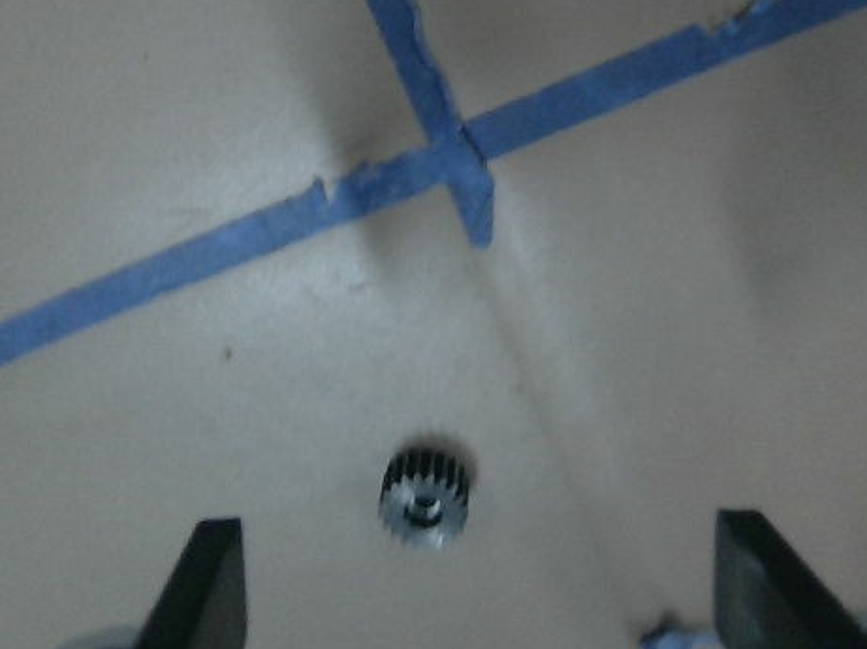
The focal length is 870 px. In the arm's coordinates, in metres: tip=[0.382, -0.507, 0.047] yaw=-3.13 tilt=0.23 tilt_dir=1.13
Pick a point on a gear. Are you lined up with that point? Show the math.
Gear: pixel (425, 488)
Going straight down, the gripper lands at: (481, 413)
Offset right in the picture ≈ -0.013 m
Offset up in the picture ≈ -0.017 m
Picture right, in the arm's axes = (cos(yaw), sin(yaw)) = (cos(-3.13), sin(-3.13)) = (-1.000, -0.012)
Picture up, in the arm's axes = (-sin(yaw), cos(yaw)) = (0.012, -1.000)
Move = offset right × picture right + offset up × picture up = -0.013 × (-1.000, -0.012) + (-0.017) × (0.012, -1.000) = (0.013, 0.017) m
Goal = tip + move = (0.382, -0.507) + (0.013, 0.017) = (0.395, -0.490) m
Distance to move = √(0.013² + 0.017²) = 0.021 m
Lined up (within 0.02 m)? 0.021 ≥ 0.02, so no
